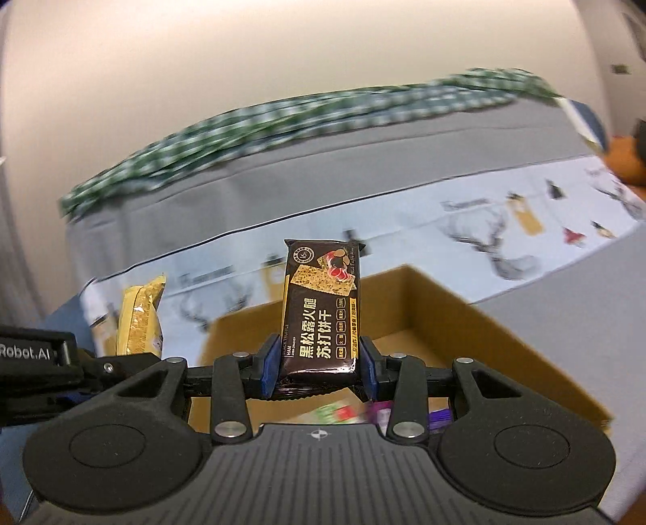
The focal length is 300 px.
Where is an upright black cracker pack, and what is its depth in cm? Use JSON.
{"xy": [321, 307], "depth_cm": 14.5}
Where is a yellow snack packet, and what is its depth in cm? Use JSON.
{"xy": [139, 319], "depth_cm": 14.8}
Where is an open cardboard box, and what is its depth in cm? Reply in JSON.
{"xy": [464, 319], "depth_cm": 28.3}
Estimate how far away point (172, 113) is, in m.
0.710
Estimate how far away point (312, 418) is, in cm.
28.6
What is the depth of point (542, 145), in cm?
68.0
